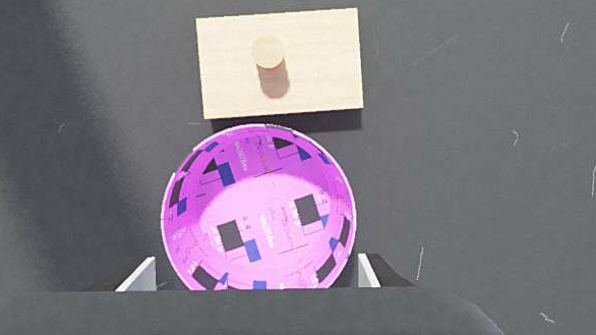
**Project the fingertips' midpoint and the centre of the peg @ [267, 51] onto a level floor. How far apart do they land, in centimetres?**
8.9 centimeters

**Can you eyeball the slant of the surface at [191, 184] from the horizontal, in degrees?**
74 degrees

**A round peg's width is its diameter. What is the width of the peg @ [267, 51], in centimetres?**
1.8 centimeters

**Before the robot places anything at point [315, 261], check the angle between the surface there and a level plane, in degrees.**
77 degrees

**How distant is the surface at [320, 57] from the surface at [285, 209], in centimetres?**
9.9 centimeters

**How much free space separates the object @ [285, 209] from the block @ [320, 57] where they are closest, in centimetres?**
0.7 centimeters

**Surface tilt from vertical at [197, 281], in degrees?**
2 degrees

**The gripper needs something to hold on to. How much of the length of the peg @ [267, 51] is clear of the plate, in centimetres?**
2.7 centimeters

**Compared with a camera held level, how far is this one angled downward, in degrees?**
83 degrees

